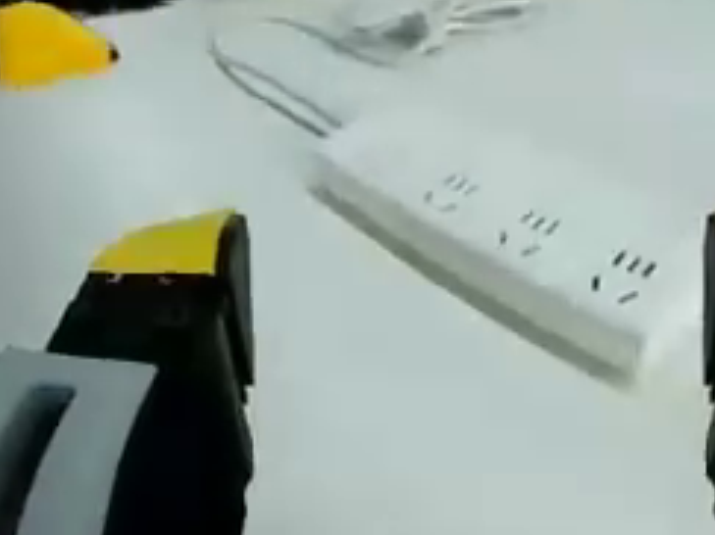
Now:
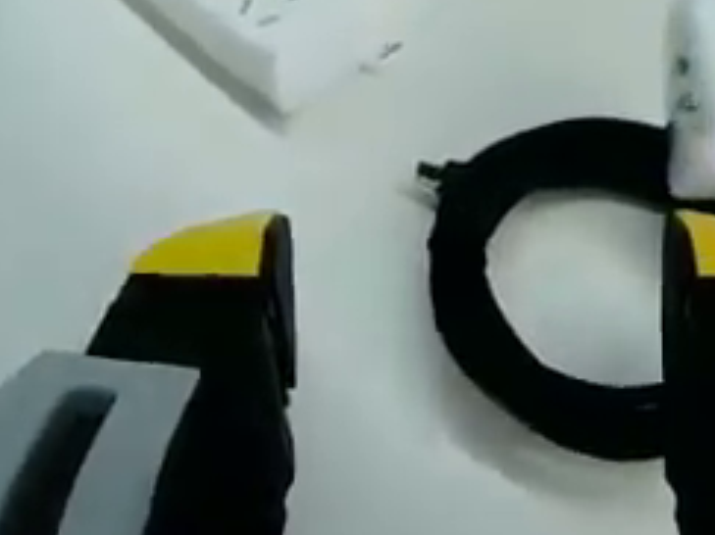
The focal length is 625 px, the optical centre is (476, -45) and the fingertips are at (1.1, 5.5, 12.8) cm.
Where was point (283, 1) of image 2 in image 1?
[636, 279]
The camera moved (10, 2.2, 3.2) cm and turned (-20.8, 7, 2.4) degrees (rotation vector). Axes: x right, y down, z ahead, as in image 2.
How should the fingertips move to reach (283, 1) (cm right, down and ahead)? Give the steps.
Match in image 1: (636, 279)
Lens distortion: too large to triangulate
Depth ≈ 20.6 cm
Right of the camera ≈ -6.6 cm
Down from the camera ≈ 1.6 cm
From the fingertips = (right, down, depth) − fingertips = (-6.6, 1.6, 20.6) − (1.1, 5.5, 12.8) = (-7.7, -3.9, 7.8) cm
Would the fingertips close on that exact spot? no
